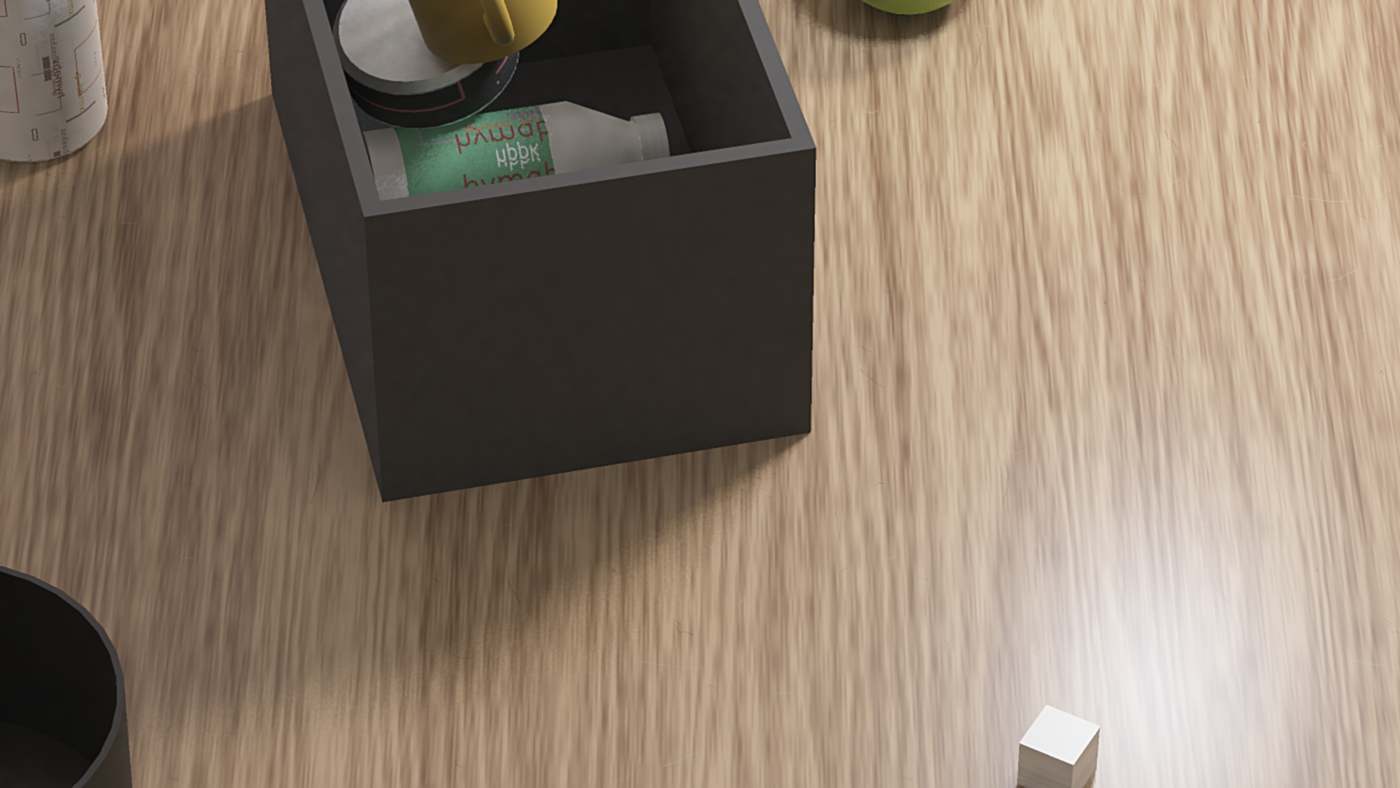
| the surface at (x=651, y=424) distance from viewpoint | 2.22 m. |
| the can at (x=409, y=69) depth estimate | 2.29 m. |
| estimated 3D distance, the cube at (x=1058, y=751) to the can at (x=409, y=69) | 0.48 m. |
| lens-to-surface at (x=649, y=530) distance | 2.20 m. |
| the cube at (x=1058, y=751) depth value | 2.06 m. |
